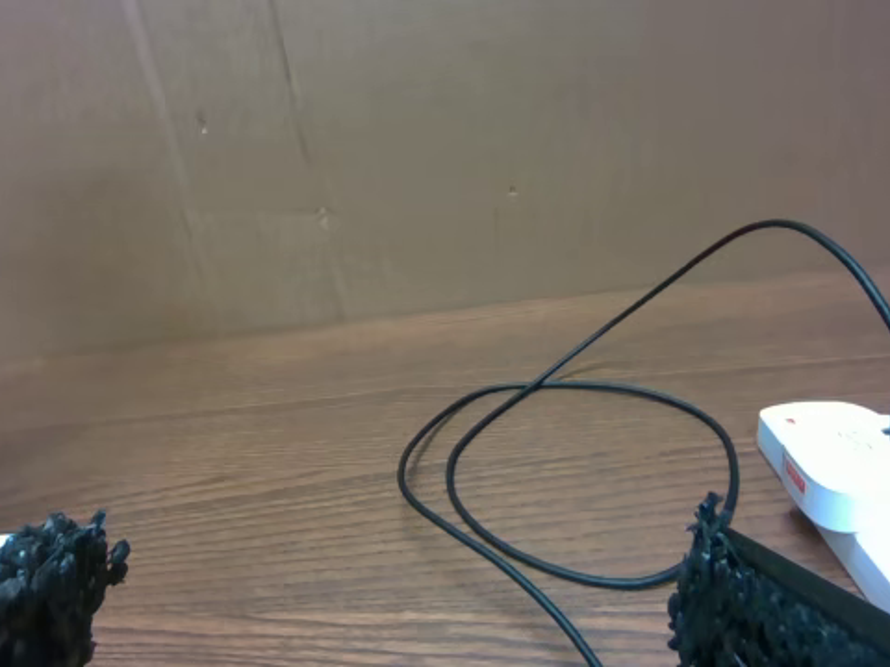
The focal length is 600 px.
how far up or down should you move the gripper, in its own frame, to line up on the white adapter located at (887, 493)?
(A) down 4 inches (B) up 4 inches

(A) down 4 inches

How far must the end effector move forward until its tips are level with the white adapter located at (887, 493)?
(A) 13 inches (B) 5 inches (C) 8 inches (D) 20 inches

(B) 5 inches

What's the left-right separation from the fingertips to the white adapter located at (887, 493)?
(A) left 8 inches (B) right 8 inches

(B) right 8 inches

